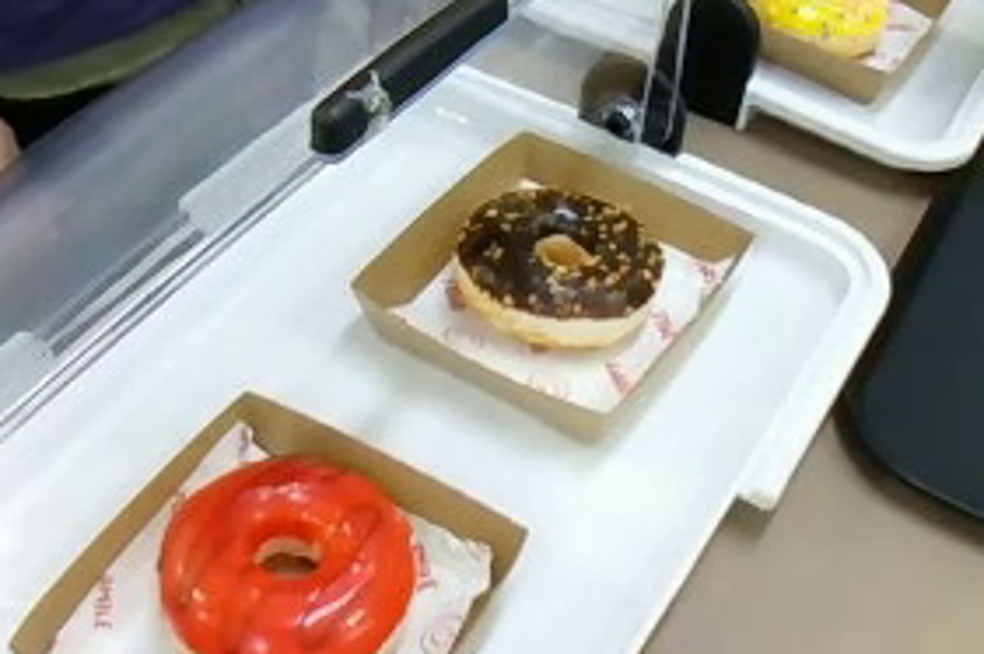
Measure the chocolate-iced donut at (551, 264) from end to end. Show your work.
Real size ≈ 9.0 cm
Opposite edges: (459, 239), (653, 297)
Size in pixels = √((653 − 459)² + (297 − 239)²) = 202 px
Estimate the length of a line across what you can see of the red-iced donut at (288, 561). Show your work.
Real size ≈ 9.0 cm
Opposite edges: (162, 573), (414, 573)
Size in pixels = 414 − 162 = 252 px
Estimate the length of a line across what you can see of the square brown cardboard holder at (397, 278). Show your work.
Real size ≈ 13.8 cm
Opposite edges: (424, 212), (692, 349)
Size in pixels = √((692 − 424)² + (349 − 212)²) = 301 px
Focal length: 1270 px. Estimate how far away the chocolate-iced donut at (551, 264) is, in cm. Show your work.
Depth = focal length × real size / size in pixels = 1270 × 9.0 / 202 = 56.6 cm
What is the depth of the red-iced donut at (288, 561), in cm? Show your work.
Depth = focal length × real size / size in pixels = 1270 × 9.0 / 252 = 45.4 cm
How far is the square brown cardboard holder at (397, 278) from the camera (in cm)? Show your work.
Depth = focal length × real size / size in pixels = 1270 × 13.8 / 301 = 58.2 cm
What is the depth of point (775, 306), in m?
0.590
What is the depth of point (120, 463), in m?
0.489
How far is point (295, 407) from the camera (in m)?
0.484
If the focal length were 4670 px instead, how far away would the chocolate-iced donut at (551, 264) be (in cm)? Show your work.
Depth = focal length × real size / size in pixels = 4670 × 9.0 / 202 = 208.1 cm
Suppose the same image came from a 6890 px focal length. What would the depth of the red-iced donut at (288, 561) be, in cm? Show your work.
Depth = focal length × real size / size in pixels = 6890 × 9.0 / 252 = 246.1 cm
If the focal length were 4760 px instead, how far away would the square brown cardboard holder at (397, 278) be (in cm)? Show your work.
Depth = focal length × real size / size in pixels = 4760 × 13.8 / 301 = 218.2 cm
